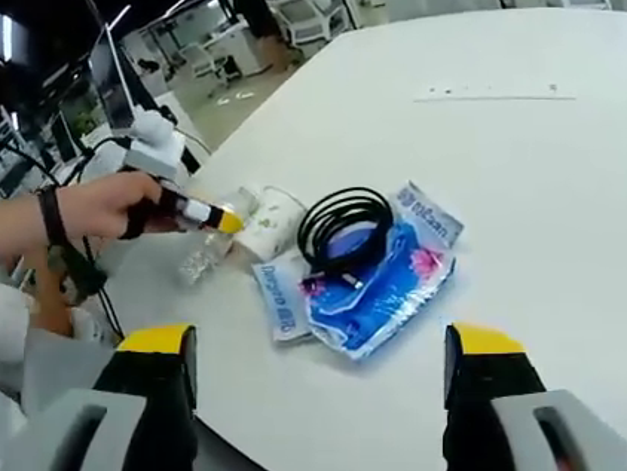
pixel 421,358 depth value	24 cm
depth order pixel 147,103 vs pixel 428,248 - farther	Pixel 147,103
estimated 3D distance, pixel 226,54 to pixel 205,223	459 cm
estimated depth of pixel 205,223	37 cm
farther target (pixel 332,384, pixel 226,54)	Pixel 226,54
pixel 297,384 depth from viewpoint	27 cm
